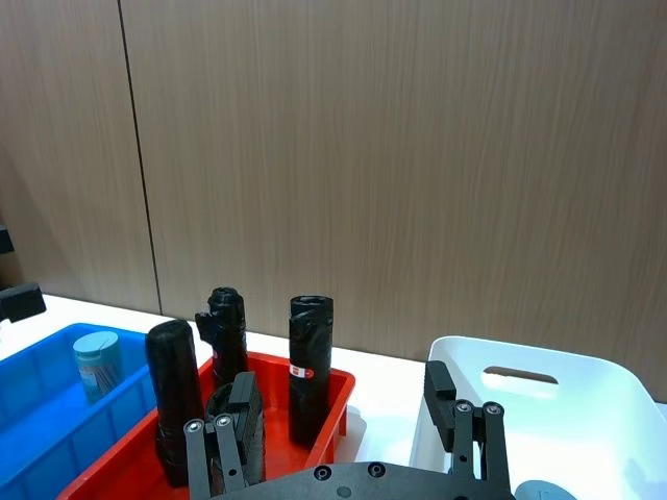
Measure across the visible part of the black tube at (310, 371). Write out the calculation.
Actual span ≈ 4.1 cm
Endpoints: (290, 371), (328, 371)
Apparent span = 328 - 290 = 38 px
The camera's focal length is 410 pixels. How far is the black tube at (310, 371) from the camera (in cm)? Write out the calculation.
Depth = focal length * actual span / apparent span = 410 * 4.1 / 38 = 44.2 cm
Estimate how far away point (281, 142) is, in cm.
58.1
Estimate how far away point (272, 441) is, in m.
0.455
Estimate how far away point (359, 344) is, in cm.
64.4
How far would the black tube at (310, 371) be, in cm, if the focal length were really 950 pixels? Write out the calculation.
Depth = focal length * actual span / apparent span = 950 * 4.1 / 38 = 102.5 cm
